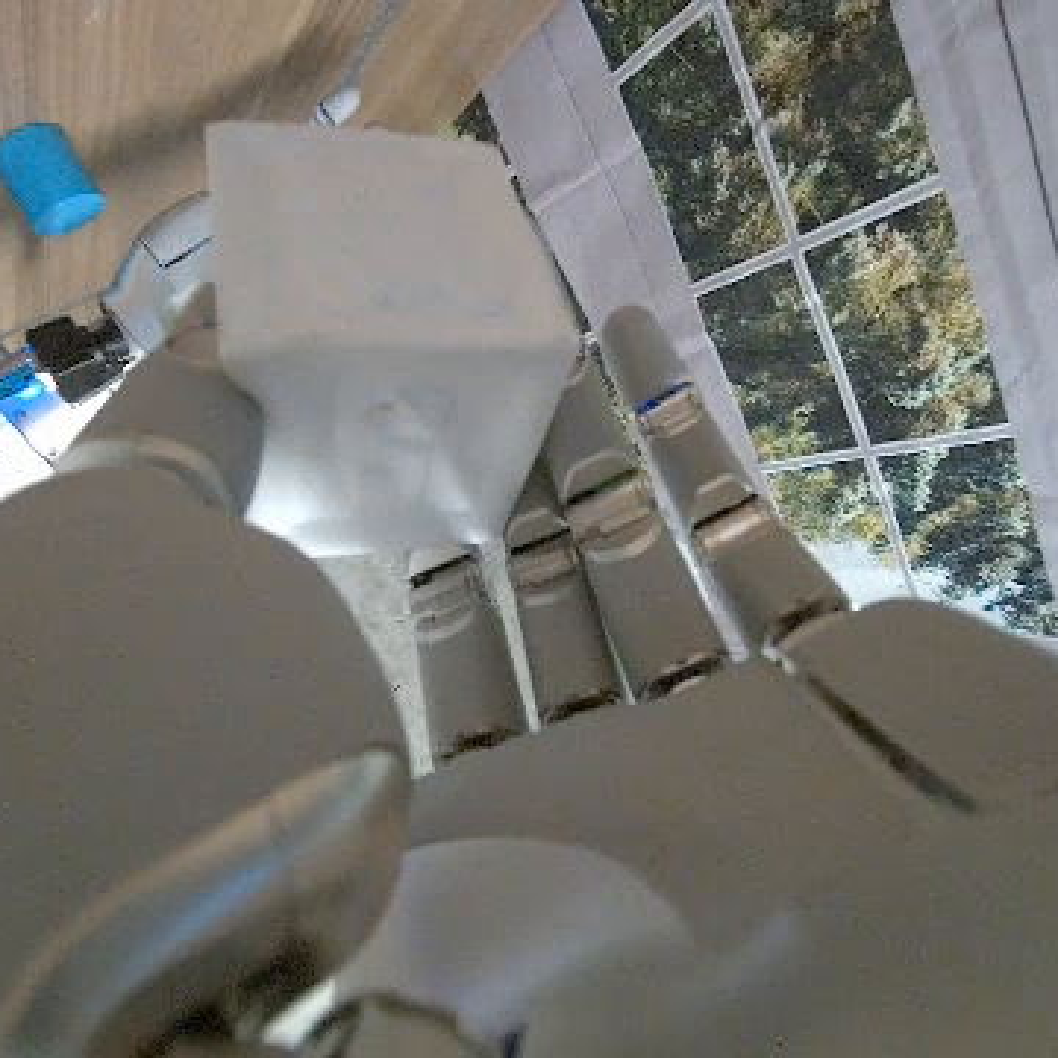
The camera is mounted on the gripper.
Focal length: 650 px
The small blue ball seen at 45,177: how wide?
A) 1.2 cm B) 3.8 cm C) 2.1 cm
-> B
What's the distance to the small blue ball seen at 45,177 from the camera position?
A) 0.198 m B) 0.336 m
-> B
